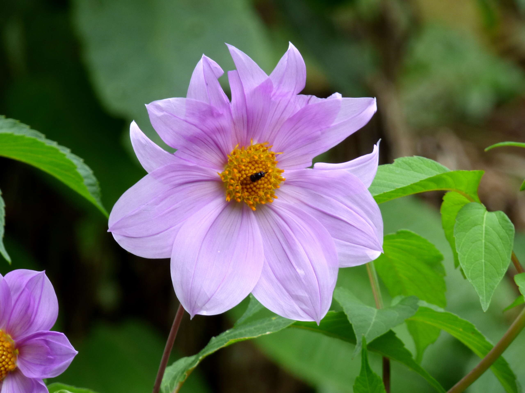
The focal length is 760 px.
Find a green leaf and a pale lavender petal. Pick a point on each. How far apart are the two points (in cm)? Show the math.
Green leaf: at (422, 179), depth ~ 32.5 cm
Pale lavender petal: at (216, 258), depth ~ 33.2 cm
Difference across the image ~ 9.5 cm
Depth difference = 33.2 - 32.5 = 0.7 cm
Total distance = sqrt(difference across the image**2 + depth difference**2) = sqrt(9.5**2 + 0.7**2) = 9.5 cm
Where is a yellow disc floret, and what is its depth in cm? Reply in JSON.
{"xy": [252, 175], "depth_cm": 34.8}
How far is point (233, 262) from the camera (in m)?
0.332
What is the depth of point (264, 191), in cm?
36.4
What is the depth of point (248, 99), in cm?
33.0
